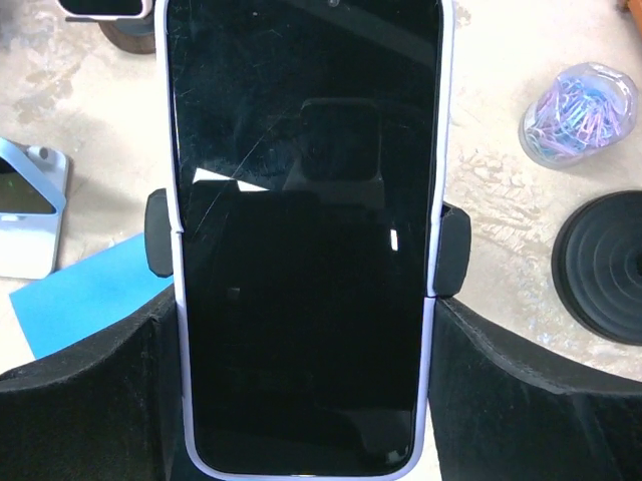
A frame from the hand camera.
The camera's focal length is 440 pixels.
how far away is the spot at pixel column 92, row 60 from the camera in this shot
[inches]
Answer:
15.0 in
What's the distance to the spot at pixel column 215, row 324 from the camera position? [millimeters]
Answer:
118 mm
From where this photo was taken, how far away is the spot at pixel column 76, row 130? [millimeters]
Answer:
376 mm
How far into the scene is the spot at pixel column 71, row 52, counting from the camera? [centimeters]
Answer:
38.5 cm
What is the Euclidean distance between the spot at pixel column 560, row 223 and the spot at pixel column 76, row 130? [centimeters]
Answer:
40.6 cm
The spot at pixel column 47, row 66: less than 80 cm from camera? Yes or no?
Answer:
yes
